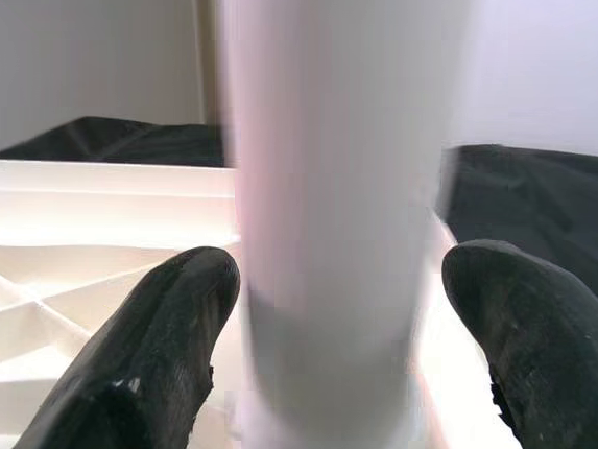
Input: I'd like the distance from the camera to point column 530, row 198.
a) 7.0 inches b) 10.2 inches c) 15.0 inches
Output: c
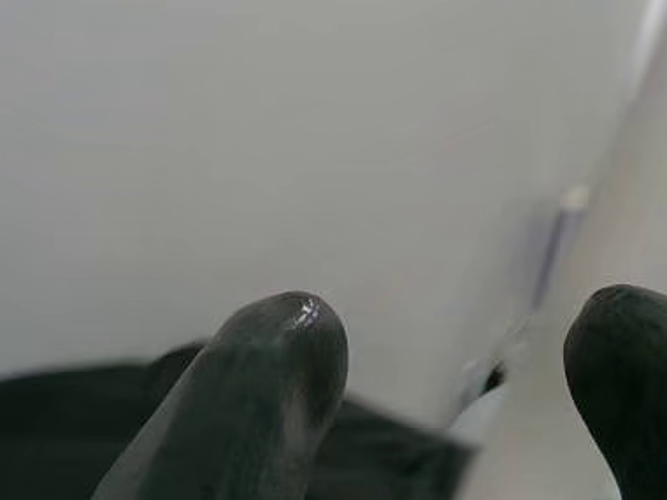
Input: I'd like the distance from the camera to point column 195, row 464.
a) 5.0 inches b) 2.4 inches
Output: b
